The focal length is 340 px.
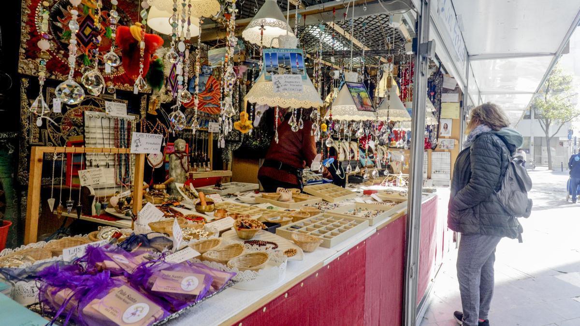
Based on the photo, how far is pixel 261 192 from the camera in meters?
3.24

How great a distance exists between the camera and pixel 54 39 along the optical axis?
2596 millimetres

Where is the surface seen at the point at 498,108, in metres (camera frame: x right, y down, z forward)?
(1.56, -0.41, 2.54)

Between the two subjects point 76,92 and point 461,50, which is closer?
point 76,92

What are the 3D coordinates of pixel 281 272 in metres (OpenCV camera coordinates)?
(-0.03, 0.38, 1.16)

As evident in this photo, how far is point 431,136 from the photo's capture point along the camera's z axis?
479cm

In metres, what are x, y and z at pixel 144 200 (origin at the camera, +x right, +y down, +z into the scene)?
(-1.11, 0.29, 2.60)

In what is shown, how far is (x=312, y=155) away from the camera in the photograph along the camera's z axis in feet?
10.8

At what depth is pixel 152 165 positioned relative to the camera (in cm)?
349

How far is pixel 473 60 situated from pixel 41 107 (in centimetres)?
502

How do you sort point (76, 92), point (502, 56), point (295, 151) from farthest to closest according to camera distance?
point (502, 56) → point (295, 151) → point (76, 92)

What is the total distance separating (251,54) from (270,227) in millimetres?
2491

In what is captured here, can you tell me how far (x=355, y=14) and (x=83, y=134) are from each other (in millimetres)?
2432

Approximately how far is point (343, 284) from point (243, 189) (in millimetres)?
2135

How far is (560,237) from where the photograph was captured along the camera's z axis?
5.70 m

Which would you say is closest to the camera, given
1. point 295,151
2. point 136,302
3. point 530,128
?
point 136,302

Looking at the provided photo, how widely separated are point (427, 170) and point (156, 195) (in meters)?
4.83

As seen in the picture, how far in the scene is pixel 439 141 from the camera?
5.91m

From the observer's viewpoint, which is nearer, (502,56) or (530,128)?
(502,56)

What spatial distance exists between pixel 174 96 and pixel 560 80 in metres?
26.4

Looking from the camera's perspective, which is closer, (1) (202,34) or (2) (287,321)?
(2) (287,321)

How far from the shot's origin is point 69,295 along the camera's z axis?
81 cm

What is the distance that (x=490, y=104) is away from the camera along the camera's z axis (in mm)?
2629
